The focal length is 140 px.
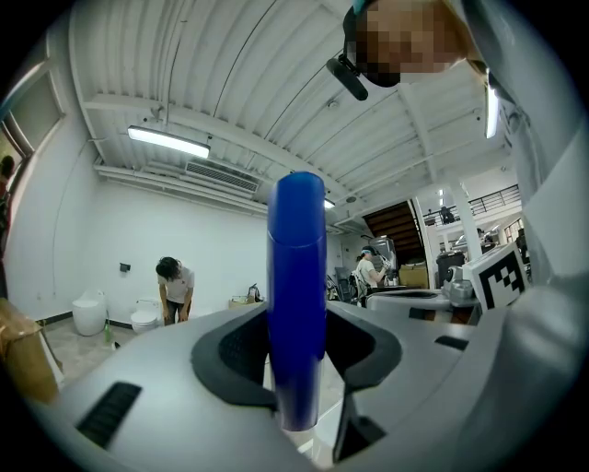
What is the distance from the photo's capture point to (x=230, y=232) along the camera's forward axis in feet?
8.768

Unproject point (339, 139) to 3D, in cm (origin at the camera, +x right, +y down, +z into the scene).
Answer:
(61.1, -128.0, 163.7)

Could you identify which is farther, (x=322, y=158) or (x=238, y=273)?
(x=238, y=273)

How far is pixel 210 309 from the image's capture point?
208.5cm

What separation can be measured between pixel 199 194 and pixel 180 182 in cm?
38.5

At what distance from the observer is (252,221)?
9.979 feet

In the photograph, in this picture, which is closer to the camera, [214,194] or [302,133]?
[302,133]

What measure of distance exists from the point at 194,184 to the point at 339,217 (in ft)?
11.578

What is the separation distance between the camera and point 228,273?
2.462 metres

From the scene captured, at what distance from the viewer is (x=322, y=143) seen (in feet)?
5.637

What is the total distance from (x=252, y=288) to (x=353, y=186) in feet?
9.232

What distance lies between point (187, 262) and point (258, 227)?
5.294ft

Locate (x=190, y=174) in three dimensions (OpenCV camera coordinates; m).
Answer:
(-1.659, -0.942, 1.827)

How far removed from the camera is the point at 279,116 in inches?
53.22

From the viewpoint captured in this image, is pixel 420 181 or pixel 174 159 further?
pixel 420 181

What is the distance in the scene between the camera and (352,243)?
16.639 ft

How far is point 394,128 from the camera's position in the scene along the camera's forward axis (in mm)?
1327
